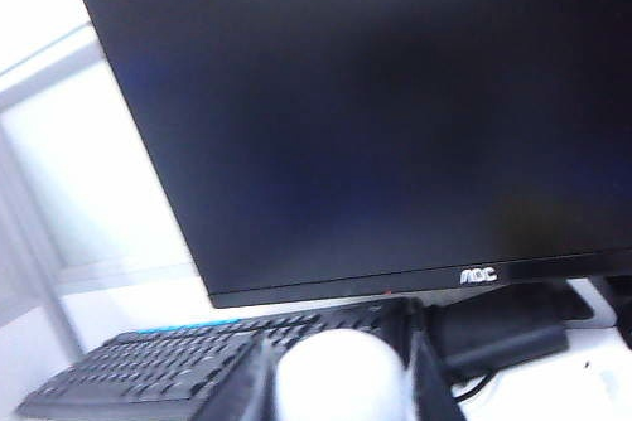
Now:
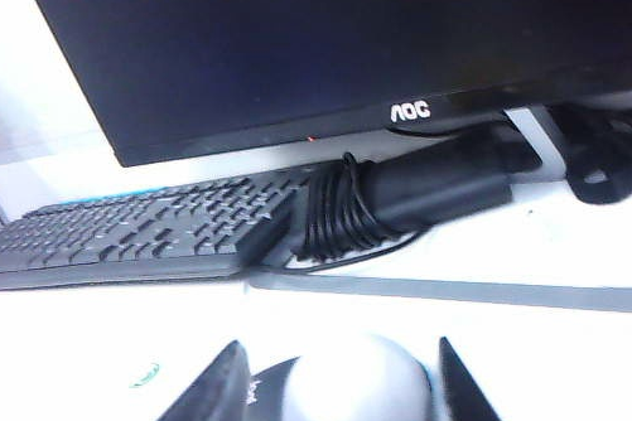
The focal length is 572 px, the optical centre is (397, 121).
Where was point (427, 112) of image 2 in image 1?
[494, 276]
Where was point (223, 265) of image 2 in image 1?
hidden
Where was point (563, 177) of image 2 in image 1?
[613, 325]
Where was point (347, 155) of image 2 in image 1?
[415, 300]
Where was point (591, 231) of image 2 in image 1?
out of view
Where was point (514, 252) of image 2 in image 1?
[576, 403]
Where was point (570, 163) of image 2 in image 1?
[621, 314]
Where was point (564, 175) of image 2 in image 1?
[614, 324]
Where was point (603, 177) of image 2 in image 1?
out of view
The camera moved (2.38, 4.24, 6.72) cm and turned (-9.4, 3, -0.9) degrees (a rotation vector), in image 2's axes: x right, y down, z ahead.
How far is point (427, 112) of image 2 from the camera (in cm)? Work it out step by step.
Match in image 1: (494, 276)
Lens distortion: small
Corrected for the turn = (494, 276) rotated by (9.4, -3, 0.9) degrees = (459, 179)
Shift in y = 179 − 112 = 67 px
Pixels from centre = 179 − 121 = 58 px
Depth = (focal length × move down − pixels from centre × move ahead) / shift = (572 × 4.24 − 58 × 6.72) / 67 = (2425.28 − 389.76) / 67 = 2035.52 / 67 = 30.4 cm
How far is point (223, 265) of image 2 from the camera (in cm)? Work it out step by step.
Match in image 1: hidden, so can't triangulate
Depth by eye ≈ 37.0 cm
